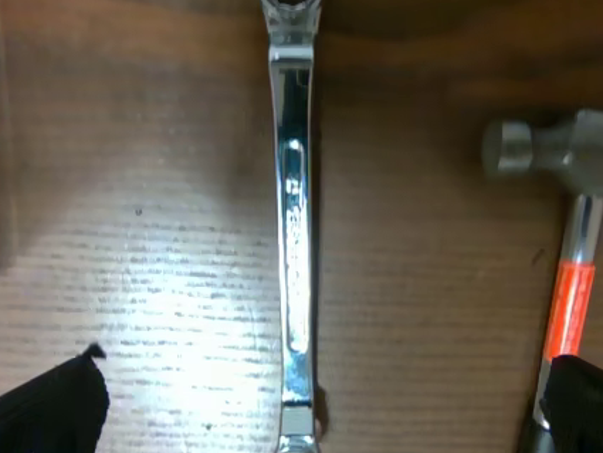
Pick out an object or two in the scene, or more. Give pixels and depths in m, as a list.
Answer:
- hammer [588,156]: 0.121 m
- silver wrench [294,215]: 0.133 m

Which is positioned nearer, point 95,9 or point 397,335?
point 95,9

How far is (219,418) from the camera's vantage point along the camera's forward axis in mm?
165

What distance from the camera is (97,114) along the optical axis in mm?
138

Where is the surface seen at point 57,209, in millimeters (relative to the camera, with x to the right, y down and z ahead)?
(-76, -5, 146)

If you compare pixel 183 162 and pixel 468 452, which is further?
pixel 468 452

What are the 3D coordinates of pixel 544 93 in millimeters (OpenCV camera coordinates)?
(71, -39, 131)

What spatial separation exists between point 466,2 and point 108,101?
10.6 cm

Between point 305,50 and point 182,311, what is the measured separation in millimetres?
91

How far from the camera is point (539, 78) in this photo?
130 millimetres

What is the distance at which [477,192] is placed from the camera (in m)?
0.14

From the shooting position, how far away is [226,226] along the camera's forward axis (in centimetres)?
14.6

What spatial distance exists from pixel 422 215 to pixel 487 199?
0.068 ft

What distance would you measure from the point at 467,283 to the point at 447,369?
0.03m

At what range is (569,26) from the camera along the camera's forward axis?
0.13 m

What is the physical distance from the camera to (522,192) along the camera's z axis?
0.457ft

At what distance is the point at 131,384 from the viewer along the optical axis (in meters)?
0.16
